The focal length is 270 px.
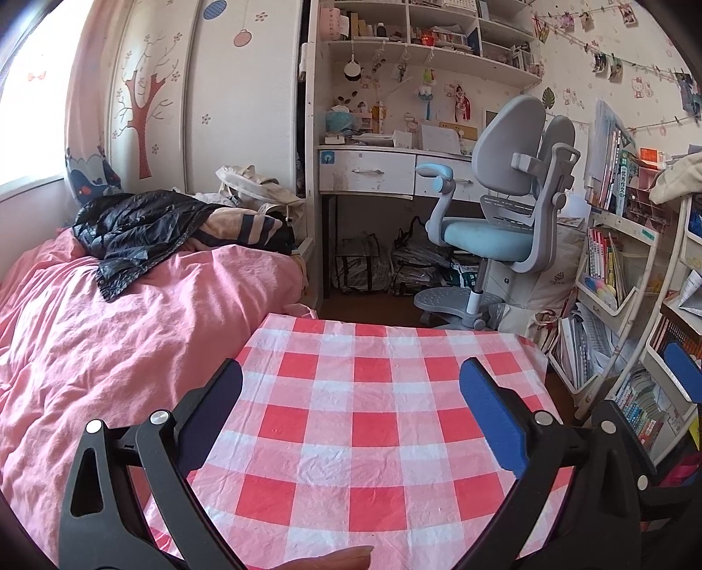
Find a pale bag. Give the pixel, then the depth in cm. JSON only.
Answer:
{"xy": [255, 187], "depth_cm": 89.1}

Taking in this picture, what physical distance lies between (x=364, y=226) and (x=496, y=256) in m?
1.115

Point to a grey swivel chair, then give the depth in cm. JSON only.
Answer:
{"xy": [500, 211], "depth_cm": 66.9}

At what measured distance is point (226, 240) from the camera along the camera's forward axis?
682 mm

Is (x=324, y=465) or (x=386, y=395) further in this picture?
(x=386, y=395)

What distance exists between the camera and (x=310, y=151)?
38.41 inches

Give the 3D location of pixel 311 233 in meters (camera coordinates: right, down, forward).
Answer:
(-0.158, -0.219, 1.119)

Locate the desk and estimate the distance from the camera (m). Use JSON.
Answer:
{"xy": [377, 439], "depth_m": 0.285}

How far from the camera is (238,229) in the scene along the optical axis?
695 millimetres

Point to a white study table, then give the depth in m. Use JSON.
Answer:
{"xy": [395, 171], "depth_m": 1.060}

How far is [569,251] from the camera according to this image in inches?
28.11

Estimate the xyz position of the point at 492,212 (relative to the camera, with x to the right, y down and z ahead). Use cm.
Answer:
(40.8, -20.6, 67.6)

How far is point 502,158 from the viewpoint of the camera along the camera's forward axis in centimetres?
58.0

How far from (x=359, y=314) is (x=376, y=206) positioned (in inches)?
27.81

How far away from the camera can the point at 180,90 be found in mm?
854

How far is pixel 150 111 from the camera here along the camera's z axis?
888 millimetres

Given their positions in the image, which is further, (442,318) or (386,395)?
(442,318)

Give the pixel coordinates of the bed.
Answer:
[110,333]

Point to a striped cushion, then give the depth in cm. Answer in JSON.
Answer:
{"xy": [239, 226], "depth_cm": 69.8}

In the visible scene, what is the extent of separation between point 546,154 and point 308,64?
0.921m

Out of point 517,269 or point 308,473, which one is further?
point 517,269

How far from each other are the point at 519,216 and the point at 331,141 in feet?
2.659

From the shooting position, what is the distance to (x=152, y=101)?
86.2cm
